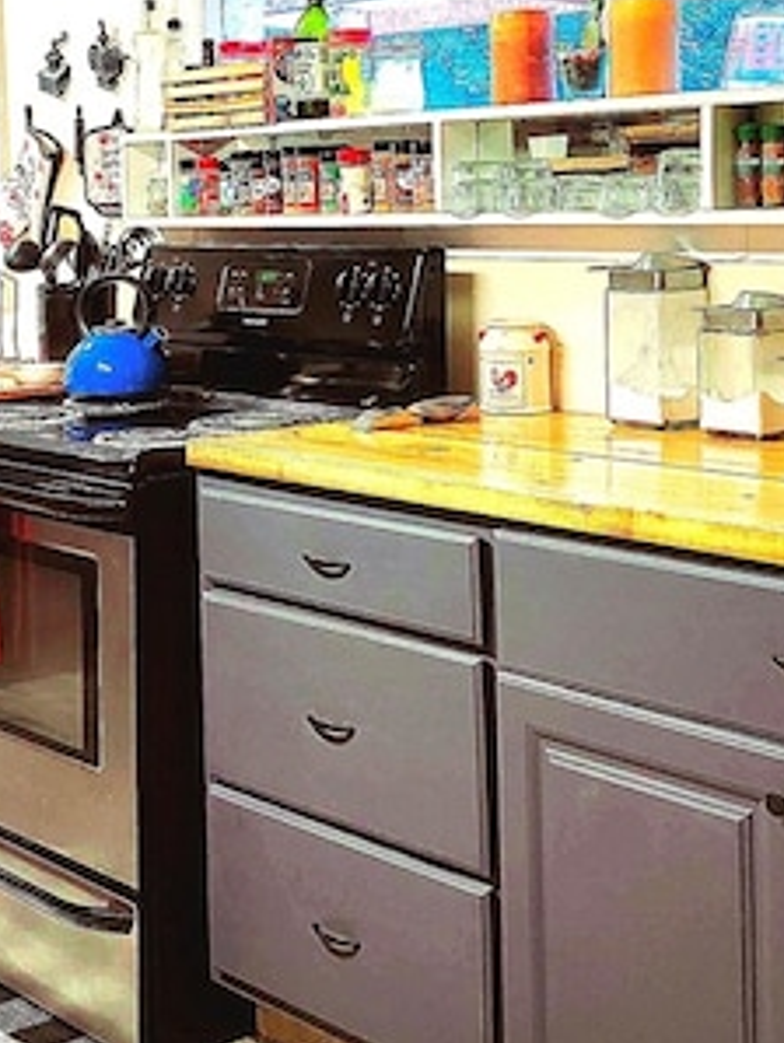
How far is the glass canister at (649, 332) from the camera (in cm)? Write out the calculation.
Endpoints: (653, 255), (653, 431)
Actual span: about 27.6 cm
Span in the image = 431 - 255 = 176 px
Focal length: about 2040 px
Depth = focal length * actual span / span in the image = 2040 * 27.6 / 176 = 319.9 cm
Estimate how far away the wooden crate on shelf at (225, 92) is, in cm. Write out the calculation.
Endpoints: (163, 102), (274, 89)
Actual span: about 21.9 cm
Span in the image = sqrt((274 - 163)^2 + (102 - 89)^2) = 112 px
Depth = focal length * actual span / span in the image = 2040 * 21.9 / 112 = 398.9 cm
